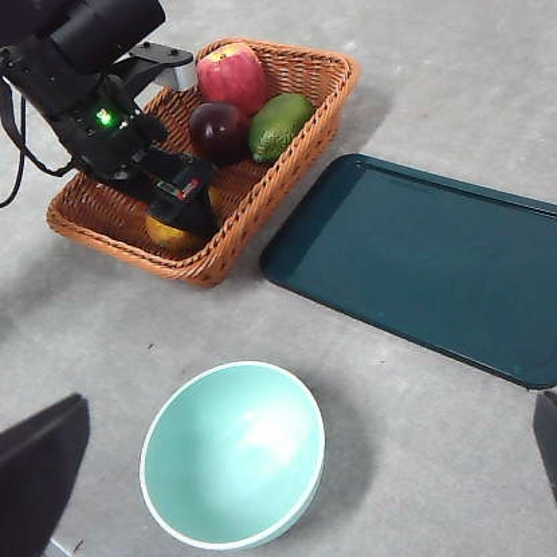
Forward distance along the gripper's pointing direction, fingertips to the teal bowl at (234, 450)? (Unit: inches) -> 9.9
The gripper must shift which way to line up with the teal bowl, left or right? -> left
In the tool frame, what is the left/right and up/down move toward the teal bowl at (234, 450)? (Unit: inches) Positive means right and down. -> -2.2, 8.1
